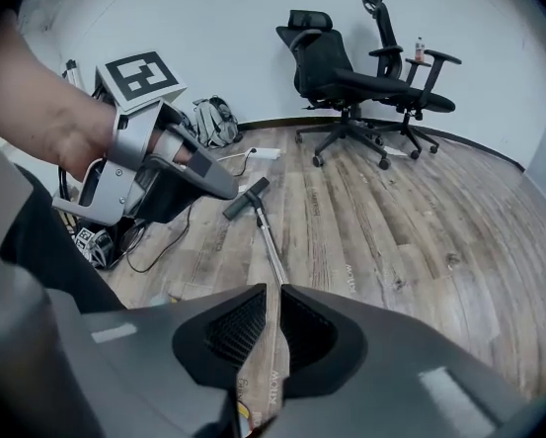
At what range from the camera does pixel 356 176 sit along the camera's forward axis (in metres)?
0.71

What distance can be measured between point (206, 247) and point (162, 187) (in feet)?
1.47

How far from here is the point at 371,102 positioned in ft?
3.62

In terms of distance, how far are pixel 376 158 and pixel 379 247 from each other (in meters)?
0.70

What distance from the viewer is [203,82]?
42.49 inches

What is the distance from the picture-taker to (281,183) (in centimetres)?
74.6

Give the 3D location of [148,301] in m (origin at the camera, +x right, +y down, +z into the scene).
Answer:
(-0.444, 0.298, 0.406)

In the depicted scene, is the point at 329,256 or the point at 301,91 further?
the point at 301,91

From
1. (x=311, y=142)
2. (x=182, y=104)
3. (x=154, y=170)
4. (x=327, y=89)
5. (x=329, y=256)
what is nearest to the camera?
(x=154, y=170)

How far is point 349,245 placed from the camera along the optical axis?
18.42 inches

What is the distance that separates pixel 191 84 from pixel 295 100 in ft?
3.60

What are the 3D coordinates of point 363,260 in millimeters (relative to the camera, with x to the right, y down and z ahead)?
(289, 134, 425)

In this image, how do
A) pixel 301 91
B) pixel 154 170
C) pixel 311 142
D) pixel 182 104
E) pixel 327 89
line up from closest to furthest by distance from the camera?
pixel 154 170, pixel 327 89, pixel 301 91, pixel 311 142, pixel 182 104

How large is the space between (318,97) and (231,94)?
0.99 metres

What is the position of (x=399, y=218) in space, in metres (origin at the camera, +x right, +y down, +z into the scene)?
(0.519, 0.000, 0.503)

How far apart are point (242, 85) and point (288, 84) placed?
1.473 ft

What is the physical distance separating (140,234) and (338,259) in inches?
36.01

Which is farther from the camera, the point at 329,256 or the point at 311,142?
the point at 311,142

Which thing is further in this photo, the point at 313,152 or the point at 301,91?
the point at 313,152

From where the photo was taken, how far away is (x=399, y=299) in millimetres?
325

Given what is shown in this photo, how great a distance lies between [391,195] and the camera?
0.59m

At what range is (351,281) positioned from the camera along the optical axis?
39.1 cm

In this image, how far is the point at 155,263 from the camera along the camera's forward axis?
511 millimetres
